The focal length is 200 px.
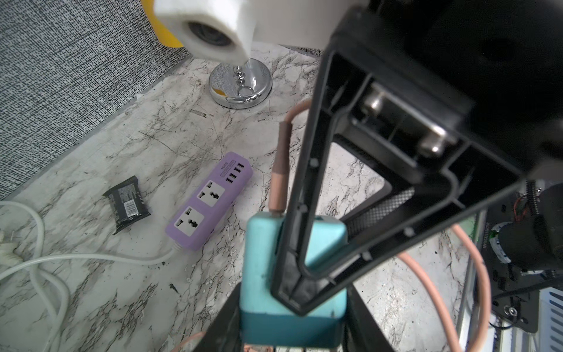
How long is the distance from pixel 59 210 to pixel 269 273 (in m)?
0.45

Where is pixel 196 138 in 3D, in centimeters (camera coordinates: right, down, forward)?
(-17.9, -7.6, 38.7)

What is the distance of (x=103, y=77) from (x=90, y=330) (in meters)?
0.43

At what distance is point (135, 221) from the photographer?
30.7cm

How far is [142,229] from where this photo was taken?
311 millimetres

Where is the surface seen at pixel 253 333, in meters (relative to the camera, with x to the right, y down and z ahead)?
(-0.013, 0.053, 0.072)

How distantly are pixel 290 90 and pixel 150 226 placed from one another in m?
0.37

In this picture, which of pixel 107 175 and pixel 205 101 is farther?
pixel 205 101

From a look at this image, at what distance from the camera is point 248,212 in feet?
1.06

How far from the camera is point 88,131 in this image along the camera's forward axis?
1.293 ft

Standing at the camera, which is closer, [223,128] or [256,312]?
[256,312]

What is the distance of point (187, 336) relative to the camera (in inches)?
9.96

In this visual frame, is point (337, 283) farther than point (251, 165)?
No

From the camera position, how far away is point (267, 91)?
1.432 ft

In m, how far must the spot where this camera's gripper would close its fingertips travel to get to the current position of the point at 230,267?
0.22

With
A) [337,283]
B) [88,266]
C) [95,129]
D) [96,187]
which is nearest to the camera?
[337,283]

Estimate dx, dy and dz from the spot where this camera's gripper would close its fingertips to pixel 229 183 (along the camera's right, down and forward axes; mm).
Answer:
(-93, -43, 218)

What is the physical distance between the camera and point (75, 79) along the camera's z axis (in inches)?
14.68

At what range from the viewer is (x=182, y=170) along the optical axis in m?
0.36

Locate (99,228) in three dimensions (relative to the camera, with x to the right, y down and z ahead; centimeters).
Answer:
(-29.9, 7.3, 31.2)

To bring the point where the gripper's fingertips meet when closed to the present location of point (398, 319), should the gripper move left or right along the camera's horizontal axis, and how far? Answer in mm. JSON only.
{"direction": "right", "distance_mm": 146}

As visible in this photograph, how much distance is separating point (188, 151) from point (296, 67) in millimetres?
311

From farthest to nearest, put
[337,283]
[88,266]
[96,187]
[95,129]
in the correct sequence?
[95,129] → [96,187] → [88,266] → [337,283]

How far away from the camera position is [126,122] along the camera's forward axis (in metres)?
0.40

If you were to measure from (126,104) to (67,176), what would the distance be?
171 mm

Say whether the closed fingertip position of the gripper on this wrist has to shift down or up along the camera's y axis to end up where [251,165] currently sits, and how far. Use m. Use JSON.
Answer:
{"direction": "up", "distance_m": 0.073}

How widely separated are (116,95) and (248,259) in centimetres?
54.9
